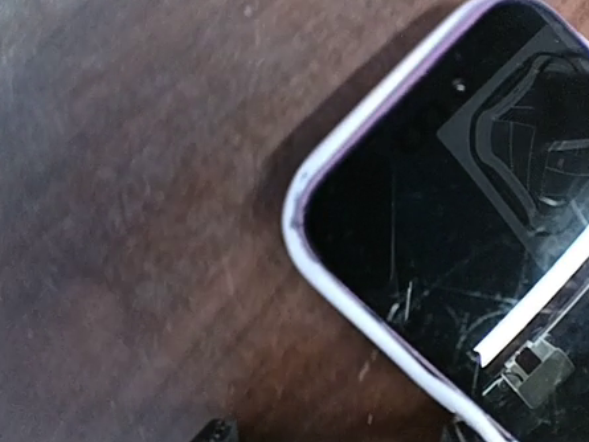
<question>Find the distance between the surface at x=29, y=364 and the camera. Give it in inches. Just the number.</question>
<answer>4.1</answer>
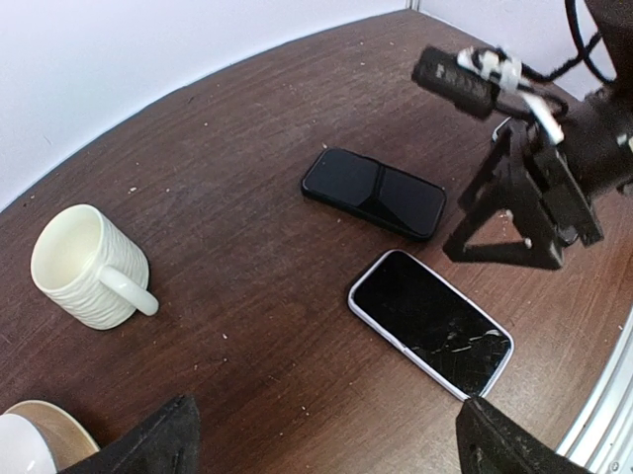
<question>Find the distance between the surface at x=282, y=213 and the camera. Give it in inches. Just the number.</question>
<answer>13.7</answer>
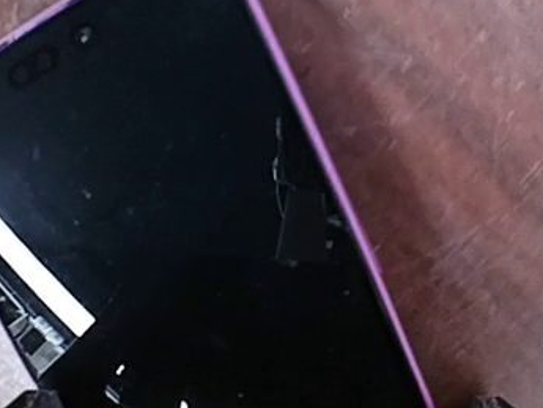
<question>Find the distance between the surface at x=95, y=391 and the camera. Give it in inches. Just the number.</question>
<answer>3.7</answer>
